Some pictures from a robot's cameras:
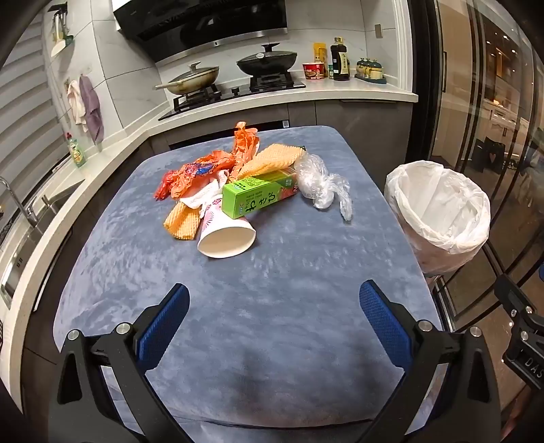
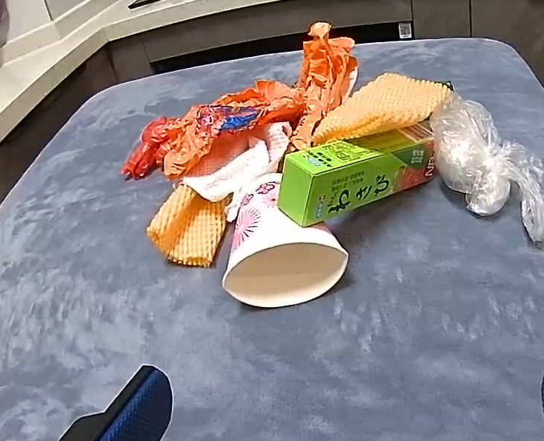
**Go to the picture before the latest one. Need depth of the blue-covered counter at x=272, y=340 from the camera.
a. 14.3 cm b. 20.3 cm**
b

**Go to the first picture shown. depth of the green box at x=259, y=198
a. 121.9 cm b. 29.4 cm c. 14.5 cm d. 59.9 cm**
b

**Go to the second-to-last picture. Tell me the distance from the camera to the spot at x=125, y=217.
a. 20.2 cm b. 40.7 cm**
b

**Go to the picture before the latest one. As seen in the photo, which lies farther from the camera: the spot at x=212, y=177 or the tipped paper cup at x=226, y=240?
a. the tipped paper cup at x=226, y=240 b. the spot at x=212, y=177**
b

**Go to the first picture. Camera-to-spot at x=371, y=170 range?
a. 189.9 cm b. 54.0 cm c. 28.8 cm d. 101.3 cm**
d

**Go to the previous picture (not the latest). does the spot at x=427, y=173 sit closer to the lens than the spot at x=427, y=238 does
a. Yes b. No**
b

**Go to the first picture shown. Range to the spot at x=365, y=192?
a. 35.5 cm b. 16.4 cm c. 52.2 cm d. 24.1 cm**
a

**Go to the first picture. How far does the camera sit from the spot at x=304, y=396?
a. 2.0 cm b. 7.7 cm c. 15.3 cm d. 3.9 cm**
c

